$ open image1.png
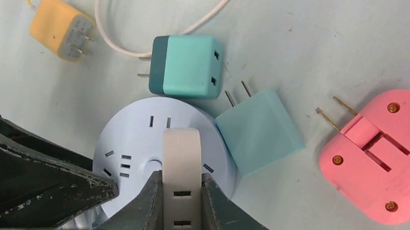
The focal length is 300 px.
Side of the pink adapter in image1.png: right.
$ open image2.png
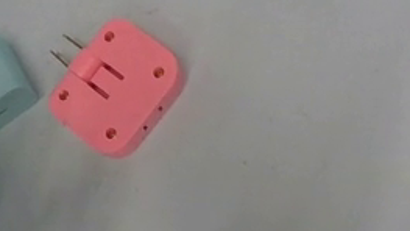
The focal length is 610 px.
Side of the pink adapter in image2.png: left.
